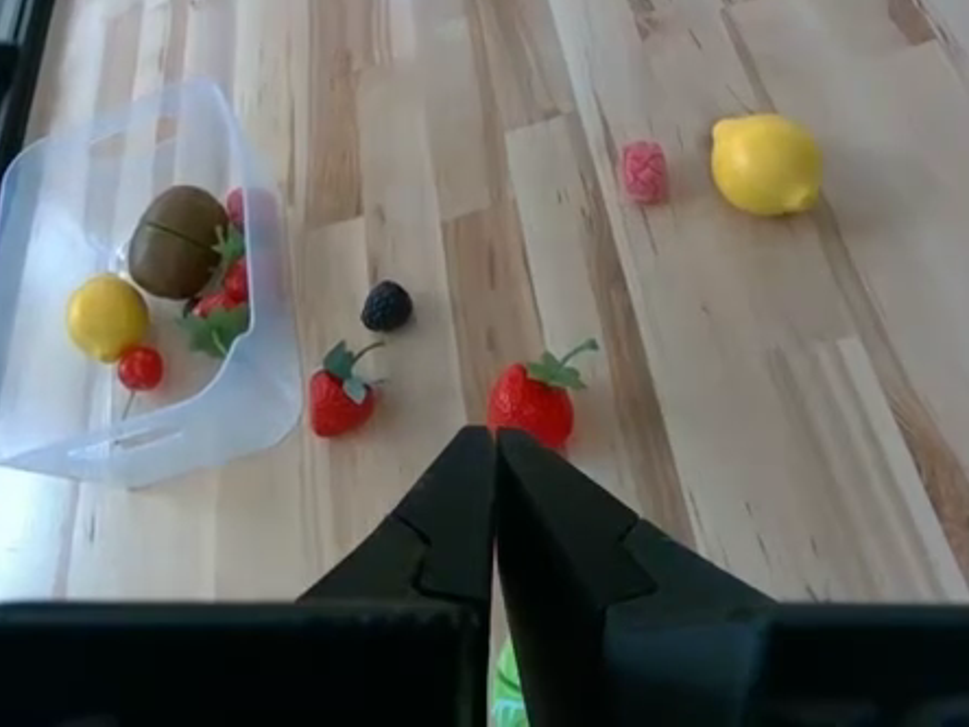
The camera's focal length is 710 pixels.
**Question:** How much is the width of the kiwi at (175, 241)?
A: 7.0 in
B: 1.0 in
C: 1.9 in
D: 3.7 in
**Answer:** C

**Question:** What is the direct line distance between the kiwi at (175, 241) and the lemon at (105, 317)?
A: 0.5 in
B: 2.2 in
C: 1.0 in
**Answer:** B

